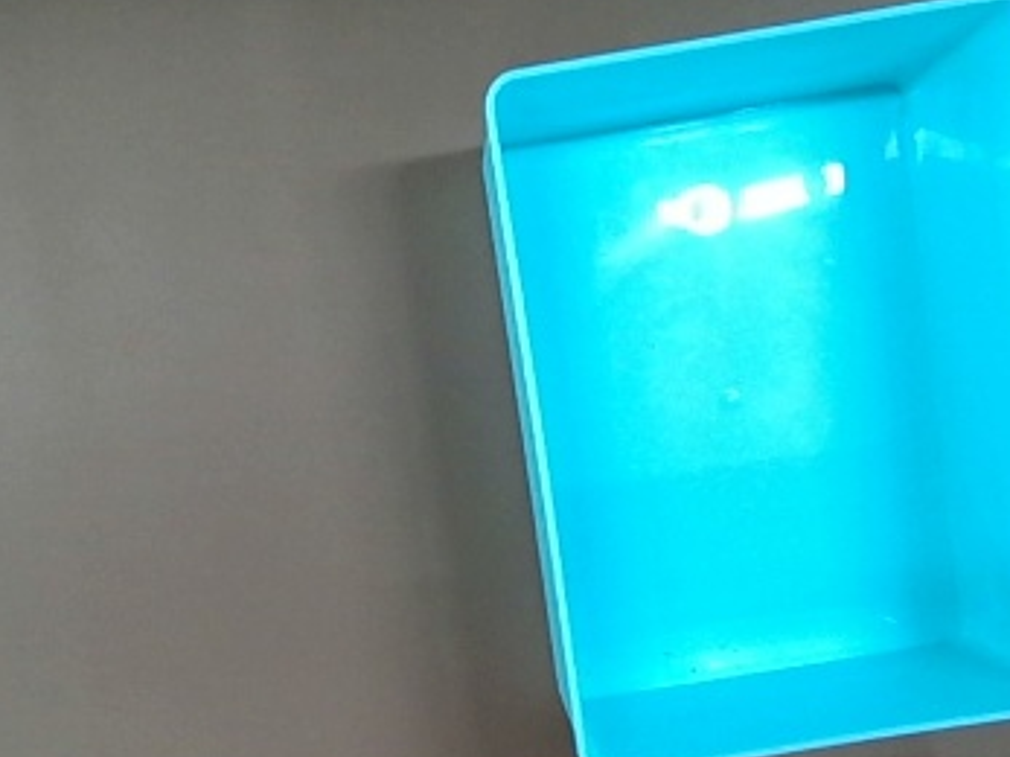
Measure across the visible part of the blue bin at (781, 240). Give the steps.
Real span ≈ 31.9 cm
Opposite edges: (752, 32), (854, 741)
Apparent span = √((854 − 752)² + (741 − 32)²) = 716 px
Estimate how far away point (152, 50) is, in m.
0.573
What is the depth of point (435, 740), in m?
0.611
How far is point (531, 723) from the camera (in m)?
0.609
